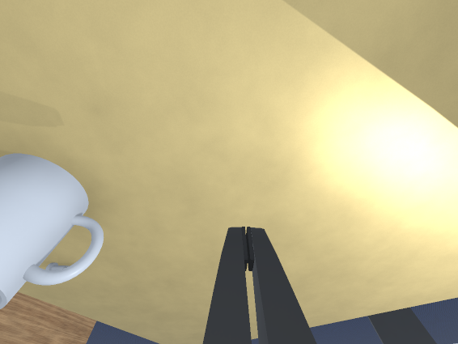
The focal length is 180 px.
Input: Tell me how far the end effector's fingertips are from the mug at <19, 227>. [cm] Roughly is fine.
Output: about 16 centimetres
